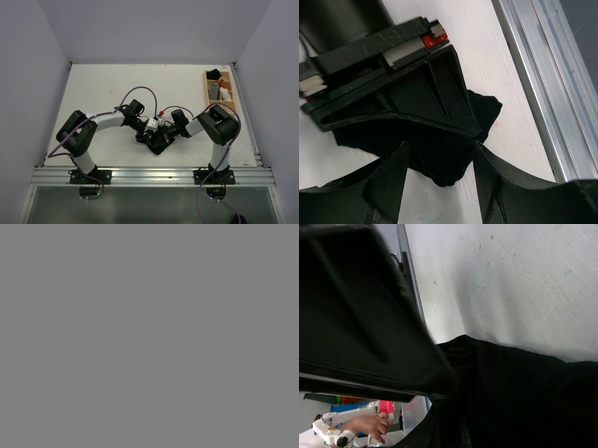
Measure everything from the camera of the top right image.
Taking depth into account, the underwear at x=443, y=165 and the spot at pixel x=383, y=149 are 6.0 cm apart.
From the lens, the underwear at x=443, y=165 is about 17.1 cm away.
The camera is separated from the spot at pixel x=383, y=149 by 17.5 cm.
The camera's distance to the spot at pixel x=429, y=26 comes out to 11.0 cm.
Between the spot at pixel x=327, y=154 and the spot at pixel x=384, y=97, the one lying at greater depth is the spot at pixel x=327, y=154.
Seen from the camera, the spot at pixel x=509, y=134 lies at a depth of 20.7 cm.
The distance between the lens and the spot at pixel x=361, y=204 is 6.5 cm.
